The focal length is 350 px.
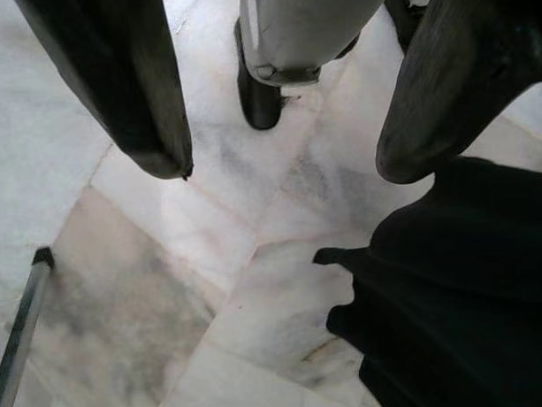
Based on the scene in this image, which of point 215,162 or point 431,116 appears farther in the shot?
point 215,162

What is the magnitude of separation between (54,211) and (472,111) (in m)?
0.666

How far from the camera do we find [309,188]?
0.639m

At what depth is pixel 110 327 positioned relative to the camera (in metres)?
0.630

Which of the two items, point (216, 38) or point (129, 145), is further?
point (216, 38)

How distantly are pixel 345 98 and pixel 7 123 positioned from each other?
562mm

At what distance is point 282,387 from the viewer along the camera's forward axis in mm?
679

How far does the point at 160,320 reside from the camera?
2.093ft

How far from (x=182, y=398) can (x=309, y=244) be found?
1.230 ft

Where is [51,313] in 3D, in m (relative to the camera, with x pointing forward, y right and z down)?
(0.613, -0.380, 0.191)

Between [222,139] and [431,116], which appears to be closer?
[431,116]

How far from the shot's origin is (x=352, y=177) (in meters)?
0.645

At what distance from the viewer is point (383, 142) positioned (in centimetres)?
9.8

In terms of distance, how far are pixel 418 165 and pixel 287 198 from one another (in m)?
0.550

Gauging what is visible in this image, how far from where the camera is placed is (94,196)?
601 millimetres

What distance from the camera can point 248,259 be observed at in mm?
642

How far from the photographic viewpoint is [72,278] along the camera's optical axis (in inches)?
24.09

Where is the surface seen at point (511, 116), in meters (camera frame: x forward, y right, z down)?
(0.668, 0.459, -0.166)

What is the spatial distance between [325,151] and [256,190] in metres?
0.142

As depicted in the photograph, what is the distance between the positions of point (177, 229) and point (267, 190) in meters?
0.173

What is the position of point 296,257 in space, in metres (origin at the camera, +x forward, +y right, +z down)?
(0.651, 0.047, 0.098)
